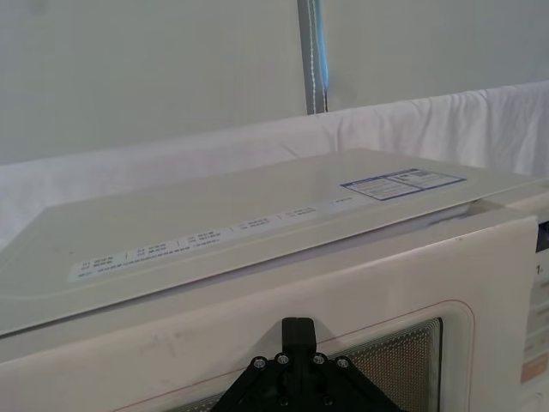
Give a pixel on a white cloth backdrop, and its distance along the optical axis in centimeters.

171,164, 49 centimeters

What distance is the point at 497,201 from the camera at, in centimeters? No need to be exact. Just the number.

24

